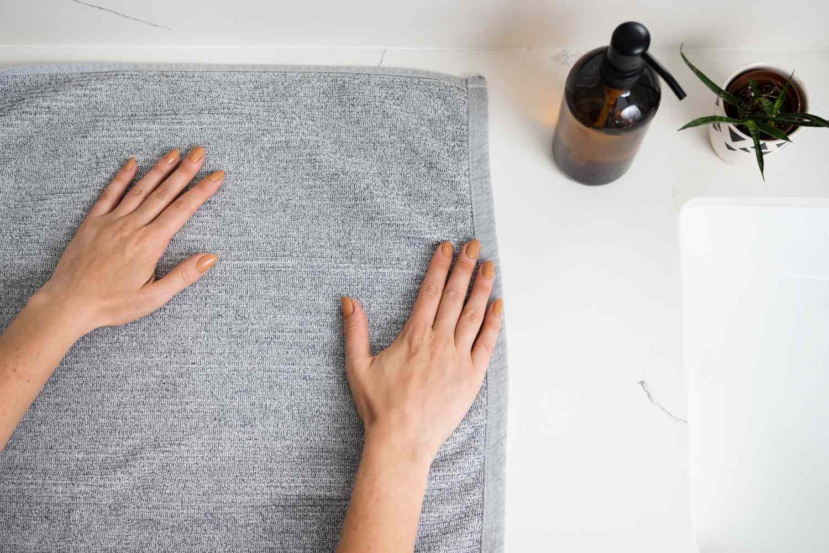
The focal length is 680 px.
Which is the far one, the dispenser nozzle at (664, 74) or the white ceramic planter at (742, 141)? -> The white ceramic planter.
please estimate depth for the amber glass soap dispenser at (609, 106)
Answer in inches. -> Approximately 18.7 in.
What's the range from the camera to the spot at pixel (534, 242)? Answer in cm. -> Approximately 56.5 cm.
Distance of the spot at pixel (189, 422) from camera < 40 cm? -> No.
